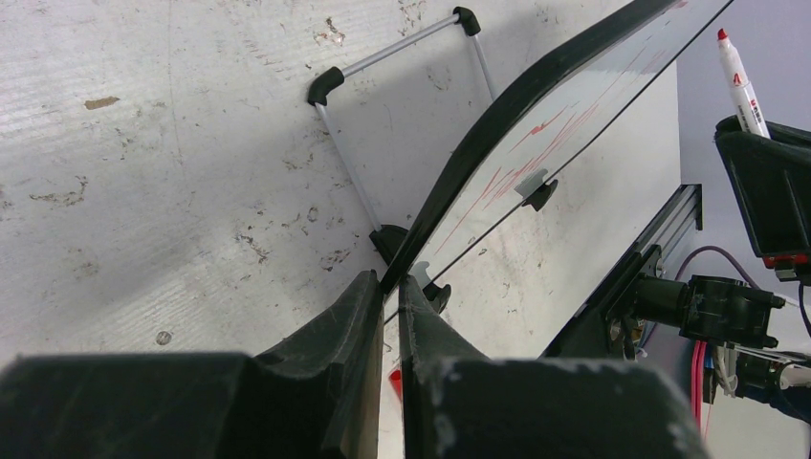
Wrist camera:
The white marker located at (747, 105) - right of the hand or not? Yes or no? Yes.
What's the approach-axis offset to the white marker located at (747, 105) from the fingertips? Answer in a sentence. Only counting the approach direction, the white marker located at (747, 105) is forward of the fingertip plane by 12.2 cm.
